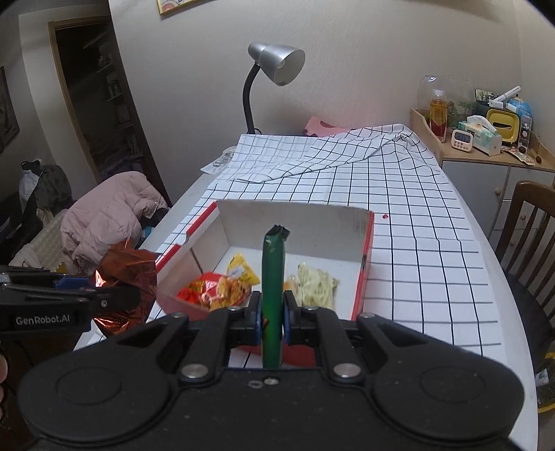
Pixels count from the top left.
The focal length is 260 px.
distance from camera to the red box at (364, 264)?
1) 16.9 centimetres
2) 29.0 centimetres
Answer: 2
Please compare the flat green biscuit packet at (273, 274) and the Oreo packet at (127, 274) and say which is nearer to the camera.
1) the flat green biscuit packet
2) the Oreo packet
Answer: 1
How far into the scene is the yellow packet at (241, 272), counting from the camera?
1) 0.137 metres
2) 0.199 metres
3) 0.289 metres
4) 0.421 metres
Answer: 4
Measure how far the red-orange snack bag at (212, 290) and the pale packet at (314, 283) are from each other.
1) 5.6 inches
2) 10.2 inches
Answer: 1
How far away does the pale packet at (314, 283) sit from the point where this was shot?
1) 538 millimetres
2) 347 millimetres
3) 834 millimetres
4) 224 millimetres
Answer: 2
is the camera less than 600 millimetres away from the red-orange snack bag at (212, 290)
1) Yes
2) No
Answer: 1
